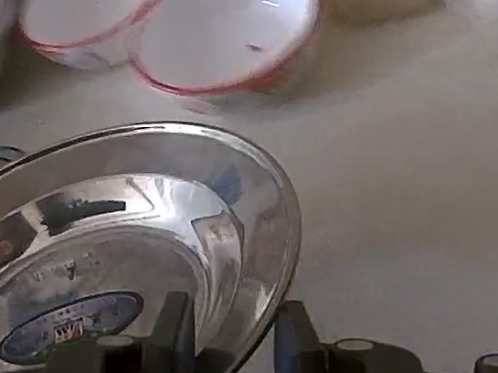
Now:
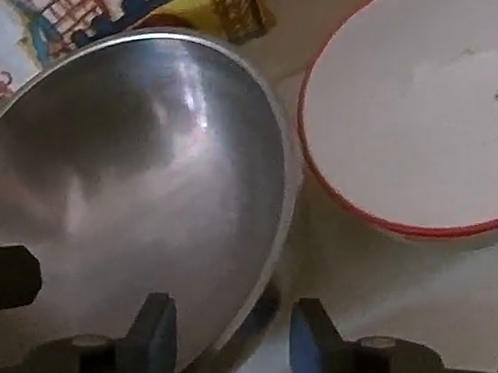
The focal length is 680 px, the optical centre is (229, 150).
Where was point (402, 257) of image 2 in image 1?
[68, 78]
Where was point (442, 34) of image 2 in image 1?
out of view
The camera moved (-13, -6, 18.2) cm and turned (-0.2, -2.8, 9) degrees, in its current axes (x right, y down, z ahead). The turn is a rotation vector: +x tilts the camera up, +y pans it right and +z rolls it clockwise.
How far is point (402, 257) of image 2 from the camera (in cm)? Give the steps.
In image 1: (68, 78)
Lens distortion: too large to triangulate
Depth ≈ 19.9 cm
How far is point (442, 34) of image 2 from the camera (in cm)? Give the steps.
In image 1: out of view, so can't triangulate
Depth ≈ 21.0 cm
